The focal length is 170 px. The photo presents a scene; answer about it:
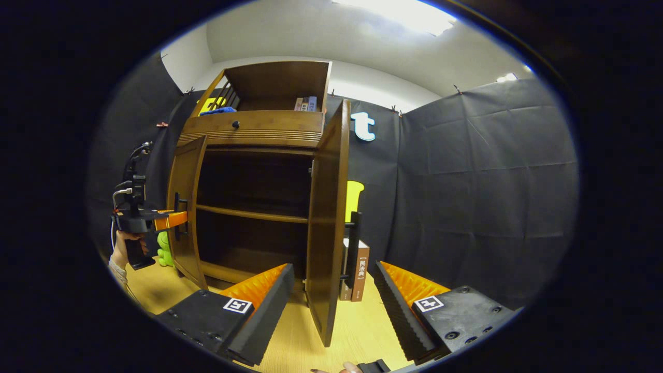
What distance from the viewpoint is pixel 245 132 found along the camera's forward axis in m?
0.456

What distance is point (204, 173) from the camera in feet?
2.081

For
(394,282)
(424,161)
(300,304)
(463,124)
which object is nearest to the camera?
(394,282)

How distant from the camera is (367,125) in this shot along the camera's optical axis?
1188 mm

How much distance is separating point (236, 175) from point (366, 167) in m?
0.854

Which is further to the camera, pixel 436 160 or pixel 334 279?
pixel 436 160

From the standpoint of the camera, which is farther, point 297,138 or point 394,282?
point 297,138

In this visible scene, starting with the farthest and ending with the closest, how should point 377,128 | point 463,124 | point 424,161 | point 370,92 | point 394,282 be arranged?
1. point 370,92
2. point 377,128
3. point 424,161
4. point 463,124
5. point 394,282

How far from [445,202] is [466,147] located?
0.391 metres

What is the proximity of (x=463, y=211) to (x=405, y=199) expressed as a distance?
458 mm

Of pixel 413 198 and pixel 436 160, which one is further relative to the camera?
pixel 413 198

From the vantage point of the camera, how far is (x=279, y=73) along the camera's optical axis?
2.168 feet

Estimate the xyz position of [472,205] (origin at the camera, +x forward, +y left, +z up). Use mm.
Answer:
(634, -724, -87)

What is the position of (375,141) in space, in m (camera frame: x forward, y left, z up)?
(1.204, -0.333, 0.432)

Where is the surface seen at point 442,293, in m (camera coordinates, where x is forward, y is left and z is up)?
(0.064, -0.065, -0.069)

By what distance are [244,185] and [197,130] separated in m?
0.419

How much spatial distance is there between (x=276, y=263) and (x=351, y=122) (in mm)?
1180

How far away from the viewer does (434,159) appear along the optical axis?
918 mm

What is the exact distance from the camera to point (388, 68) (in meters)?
1.745

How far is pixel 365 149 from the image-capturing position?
3.863 ft

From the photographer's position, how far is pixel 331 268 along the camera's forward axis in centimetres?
18.2

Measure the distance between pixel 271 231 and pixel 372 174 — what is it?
2.631 ft

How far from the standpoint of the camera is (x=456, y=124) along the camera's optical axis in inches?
29.76
